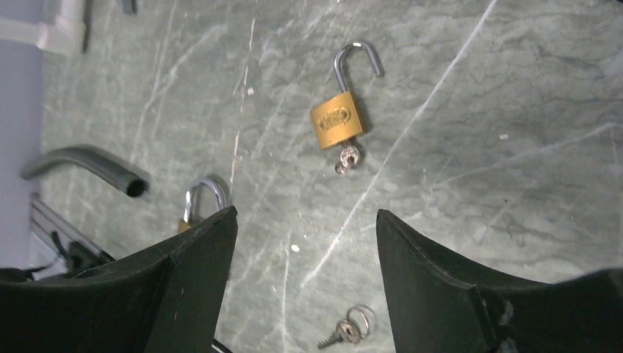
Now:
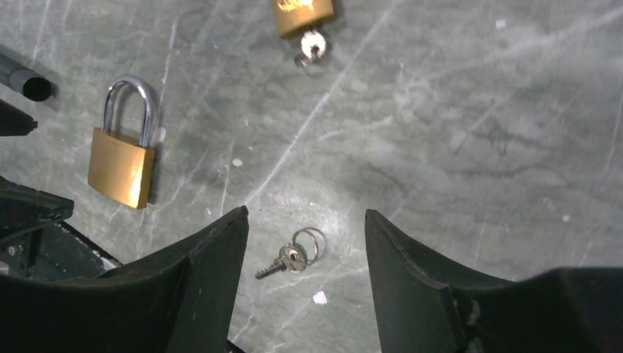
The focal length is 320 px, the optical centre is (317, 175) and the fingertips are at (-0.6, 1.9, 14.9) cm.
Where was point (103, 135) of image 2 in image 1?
[186, 224]
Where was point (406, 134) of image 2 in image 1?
[435, 226]
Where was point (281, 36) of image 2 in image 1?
[322, 149]
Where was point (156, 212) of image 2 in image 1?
[231, 288]
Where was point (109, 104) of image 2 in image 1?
[190, 199]
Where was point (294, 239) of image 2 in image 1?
[348, 315]
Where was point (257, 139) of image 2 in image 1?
[310, 229]
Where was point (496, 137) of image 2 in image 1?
[513, 231]
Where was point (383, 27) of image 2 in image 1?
[406, 139]
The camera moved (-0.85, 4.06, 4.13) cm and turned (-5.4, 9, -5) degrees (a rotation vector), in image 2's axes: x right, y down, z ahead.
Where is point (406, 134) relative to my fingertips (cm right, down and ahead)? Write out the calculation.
Same point in image 1: (435, 226)
Lens distortion: small
Corrected for the turn = (435, 226) rotated by (5.4, -9, 5) degrees = (376, 201)
Disparity in y = 201 - 134 = 67 px
Pixels from centre = 201 - 175 = 26 px
Depth = (focal length · move down - pixels from centre · move ahead) / disparity = (320 · 4.06 - 26 · 4.13) / 67 = (1299.2 - 107.38) / 67 = 1191.82 / 67 = 17.8 cm
Right of the camera = (x - centre x) · depth / focal length = (406 - 317) · 17.8 / 320 = 5.0 cm
Down from the camera = (y - centre y) · depth / focal length = (134 - 175) · 17.8 / 320 = -2.3 cm
Offset = (right, down, depth) - fingertips = (5.0, -2.3, 17.8) - (-0.6, 1.9, 14.9) = (5.6, -4.2, 2.9) cm
Between the fingers? no
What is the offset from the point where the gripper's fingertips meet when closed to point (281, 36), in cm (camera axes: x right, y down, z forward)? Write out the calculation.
Same point in image 1: (322, 149)
Lens distortion: small
Corrected for the turn = (322, 149) rotated by (5.4, -9, 5) degrees = (275, 116)
Disparity in y = 116 - 36 = 80 px
Pixels from centre = 116 - 175 = -59 px
Depth = (focal length · move down - pixels from centre · move ahead) / disparity = (320 · 4.06 - (-59) · 4.13) / 80 = (1299.2 - (-243.67)) / 80 = 1542.87 / 80 = 19.3 cm
Right of the camera = (x - centre x) · depth / focal length = (281 - 317) · 19.3 / 320 = -2.2 cm
Down from the camera = (y - centre y) · depth / focal length = (36 - 175) · 19.3 / 320 = -8.4 cm
Offset = (right, down, depth) - fingertips = (-2.2, -8.4, 19.3) - (-0.6, 1.9, 14.9) = (-1.6, -10.3, 4.4) cm
Between the fingers? no
